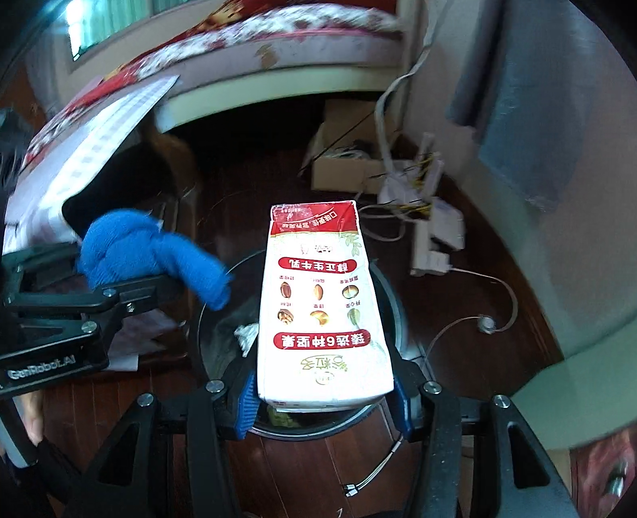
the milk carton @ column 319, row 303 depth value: 102 mm
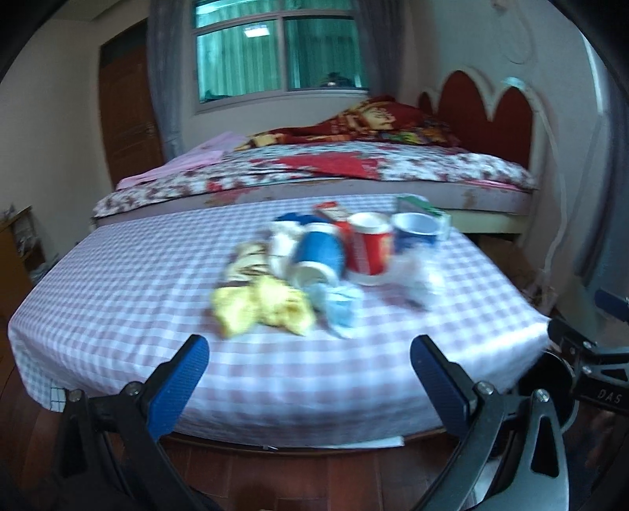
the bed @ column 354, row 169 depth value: 676 mm
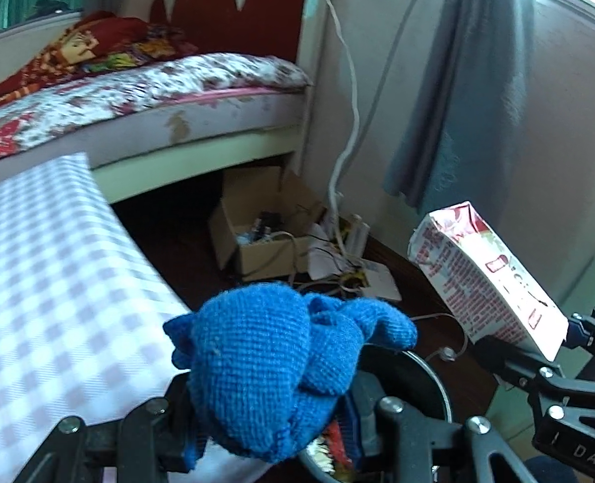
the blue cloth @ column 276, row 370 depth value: 66 mm
